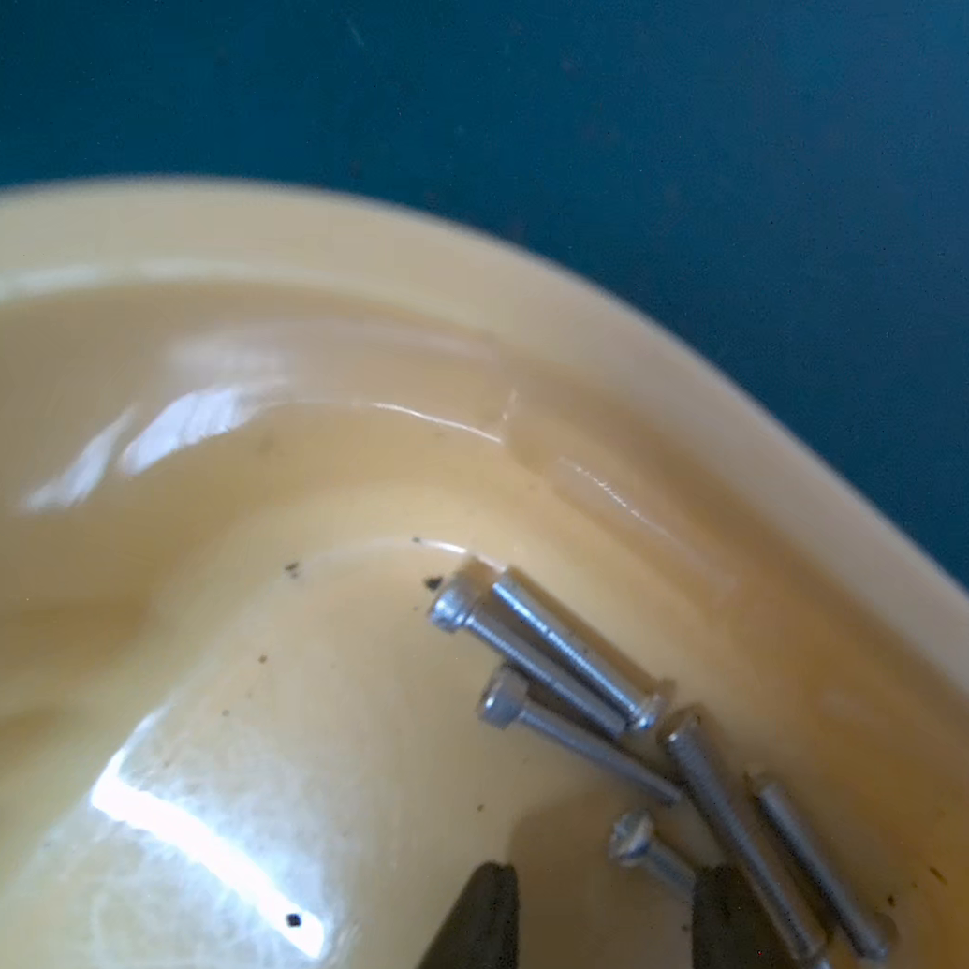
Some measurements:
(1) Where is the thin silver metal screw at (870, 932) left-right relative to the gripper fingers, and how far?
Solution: I'd say 4.8 centimeters right.
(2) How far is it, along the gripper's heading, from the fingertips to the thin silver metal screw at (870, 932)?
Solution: I'd say 0.6 centimeters.
